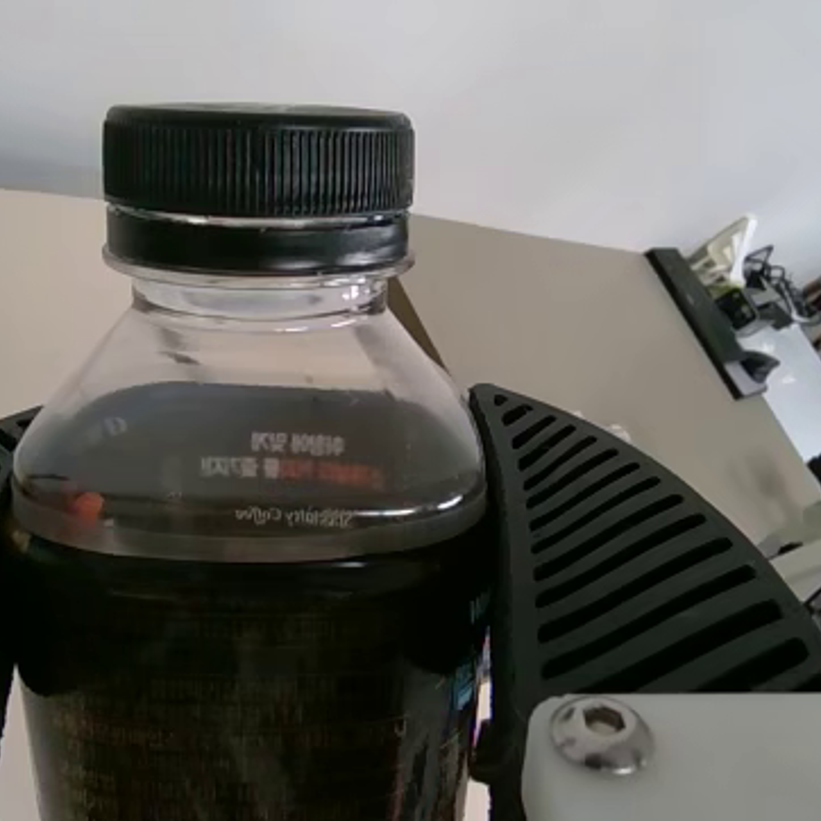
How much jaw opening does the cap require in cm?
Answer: 1.8 cm
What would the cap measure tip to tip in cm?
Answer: 3.6 cm
